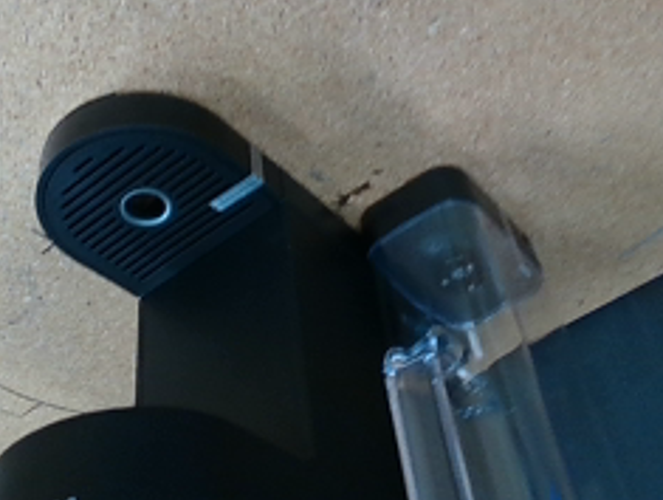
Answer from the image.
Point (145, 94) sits four hundred fifty-seven millimetres from the camera.
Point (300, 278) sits four hundred fifty-eight millimetres from the camera.
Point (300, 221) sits four hundred ninety-three millimetres from the camera.
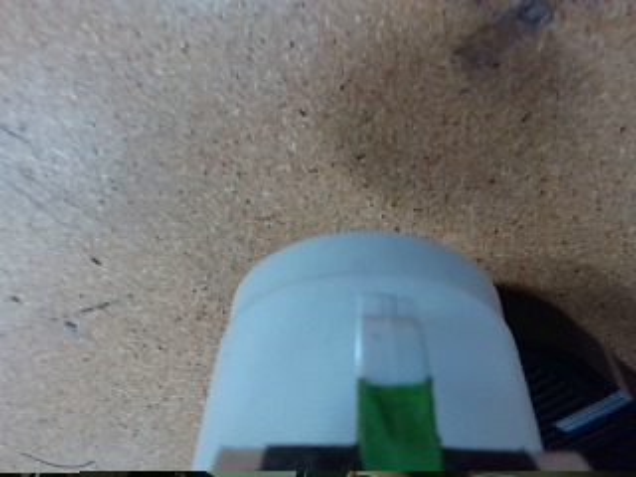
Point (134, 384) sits three hundred three millimetres from the camera.
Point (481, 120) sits two hundred fifteen millimetres from the camera.
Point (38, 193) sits two hundred thirty-seven millimetres from the camera.
